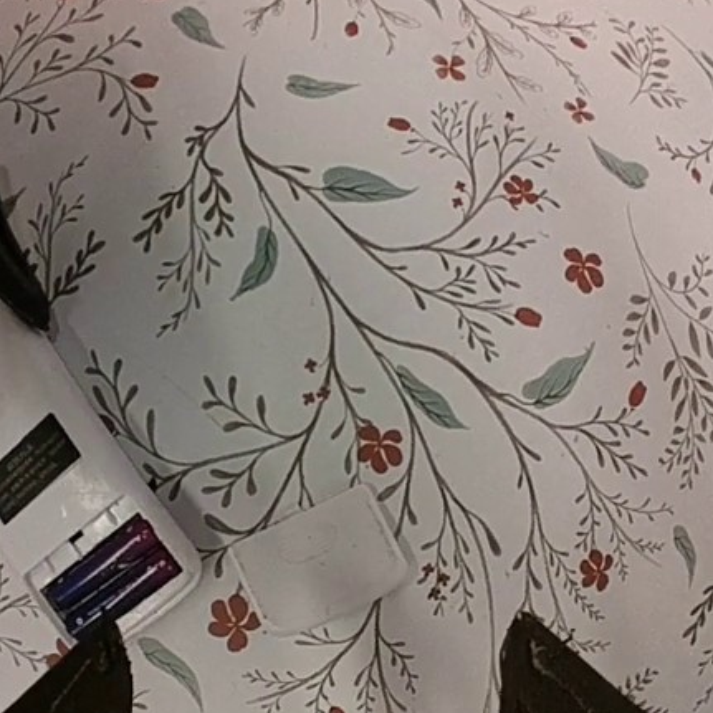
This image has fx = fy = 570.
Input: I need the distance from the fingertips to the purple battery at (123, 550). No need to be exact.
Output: 86 mm.
